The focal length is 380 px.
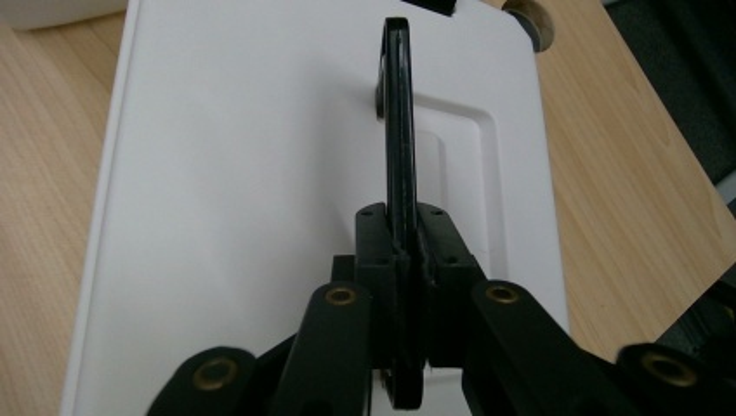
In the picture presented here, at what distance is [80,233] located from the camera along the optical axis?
18.8 cm

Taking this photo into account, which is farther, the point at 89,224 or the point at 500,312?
the point at 89,224

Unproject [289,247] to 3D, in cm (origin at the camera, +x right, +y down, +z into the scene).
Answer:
(-3.4, 1.7, 16.3)

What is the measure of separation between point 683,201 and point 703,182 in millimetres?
32

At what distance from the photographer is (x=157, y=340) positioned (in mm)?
122

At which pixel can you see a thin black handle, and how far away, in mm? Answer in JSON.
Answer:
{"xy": [400, 111], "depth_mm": 103}

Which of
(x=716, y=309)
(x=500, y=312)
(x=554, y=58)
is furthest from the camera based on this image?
(x=716, y=309)

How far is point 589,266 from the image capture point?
0.268 m

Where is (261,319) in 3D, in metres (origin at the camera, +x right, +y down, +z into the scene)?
(-0.041, 0.043, 0.145)

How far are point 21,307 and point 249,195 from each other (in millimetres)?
124

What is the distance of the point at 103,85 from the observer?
20.3 cm

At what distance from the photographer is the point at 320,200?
0.173 m

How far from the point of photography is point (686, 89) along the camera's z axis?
1.281 meters

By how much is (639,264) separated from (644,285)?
1.5 cm

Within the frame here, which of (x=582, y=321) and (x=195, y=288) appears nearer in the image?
(x=195, y=288)

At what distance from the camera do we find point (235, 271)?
0.147 m

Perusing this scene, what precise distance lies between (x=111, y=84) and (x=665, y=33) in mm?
1698

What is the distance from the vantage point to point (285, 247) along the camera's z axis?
0.533 ft
